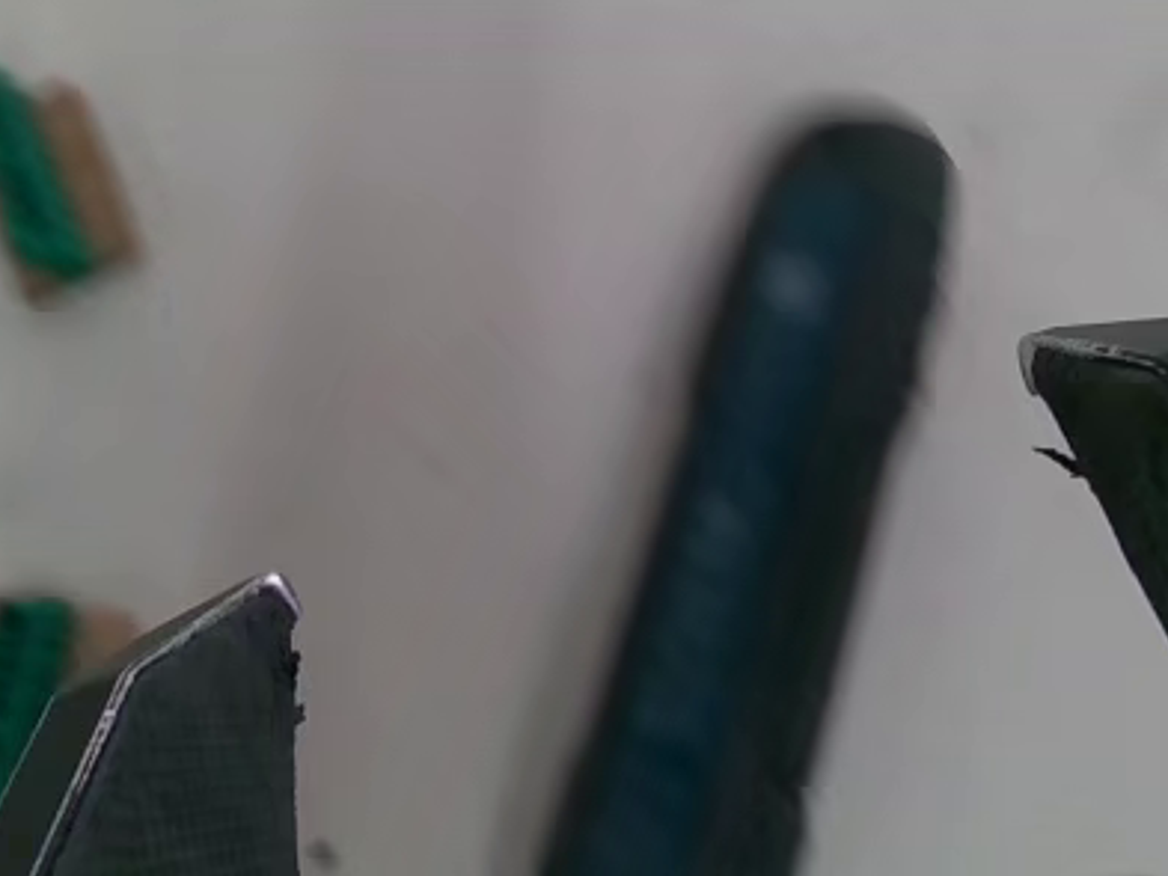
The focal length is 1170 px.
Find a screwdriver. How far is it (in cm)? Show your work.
Location: (762, 574)
Endpoints: (647, 553), (851, 607)
Size in the image = √((851 − 647)² + (607 − 553)²) = 211 px
Physical size ≈ 3.3 cm
Depth = focal length × physical size ÷ size in the image = 1170 × 3.3 ÷ 211 = 18.3 cm
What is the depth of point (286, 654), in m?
0.10
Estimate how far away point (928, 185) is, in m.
0.20
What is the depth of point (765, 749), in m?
0.17
